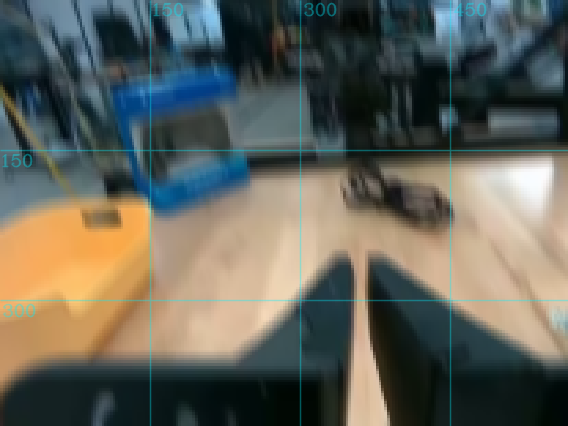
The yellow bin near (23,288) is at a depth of 42 centimetres.
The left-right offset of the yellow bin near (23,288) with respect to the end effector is 31 centimetres to the left.
